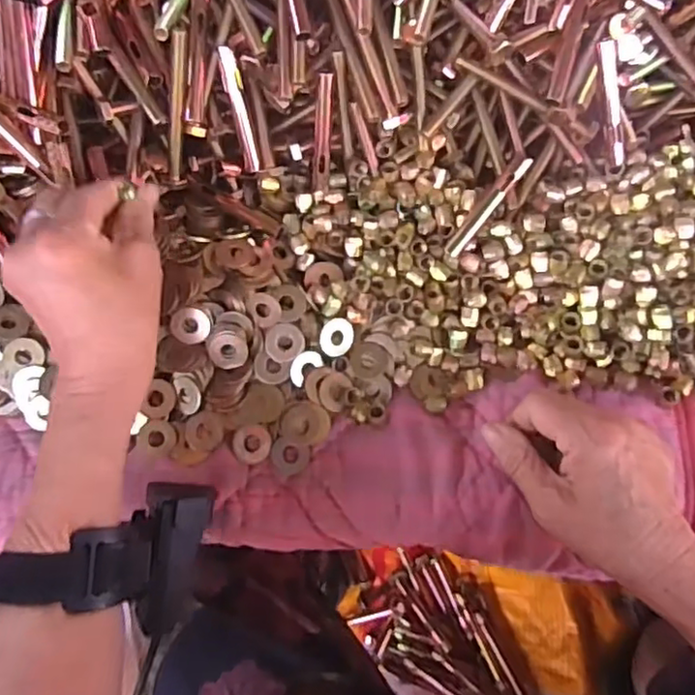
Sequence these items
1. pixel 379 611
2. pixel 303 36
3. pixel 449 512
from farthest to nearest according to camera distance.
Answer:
pixel 379 611
pixel 449 512
pixel 303 36

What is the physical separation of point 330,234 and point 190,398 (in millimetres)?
143

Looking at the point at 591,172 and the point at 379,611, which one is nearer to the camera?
the point at 591,172

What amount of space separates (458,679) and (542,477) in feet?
1.825

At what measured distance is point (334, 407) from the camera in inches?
16.61

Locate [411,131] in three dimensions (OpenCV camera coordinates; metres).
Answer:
(0.045, -0.150, 0.408)

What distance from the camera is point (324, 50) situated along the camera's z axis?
0.375 meters

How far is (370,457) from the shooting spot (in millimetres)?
411

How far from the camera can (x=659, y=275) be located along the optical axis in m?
0.398

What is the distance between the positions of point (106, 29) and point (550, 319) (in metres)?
0.335

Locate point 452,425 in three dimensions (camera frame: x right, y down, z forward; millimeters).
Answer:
(70, 48, 420)

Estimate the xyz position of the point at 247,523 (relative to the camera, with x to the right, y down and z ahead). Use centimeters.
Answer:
(-6.1, 10.4, 40.3)

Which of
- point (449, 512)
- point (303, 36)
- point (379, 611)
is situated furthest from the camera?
point (379, 611)

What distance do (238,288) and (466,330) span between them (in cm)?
15.4

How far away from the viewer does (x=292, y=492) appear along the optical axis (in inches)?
15.98

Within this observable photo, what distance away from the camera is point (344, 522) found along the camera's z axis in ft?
1.344

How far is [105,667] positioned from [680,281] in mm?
391

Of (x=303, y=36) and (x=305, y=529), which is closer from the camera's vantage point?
(x=303, y=36)

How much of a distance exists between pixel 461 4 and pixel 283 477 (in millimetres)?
328

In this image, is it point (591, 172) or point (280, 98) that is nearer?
point (280, 98)

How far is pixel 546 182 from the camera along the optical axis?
41.8 cm

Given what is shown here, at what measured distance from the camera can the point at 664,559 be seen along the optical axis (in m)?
0.332

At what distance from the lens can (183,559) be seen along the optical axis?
0.368 m
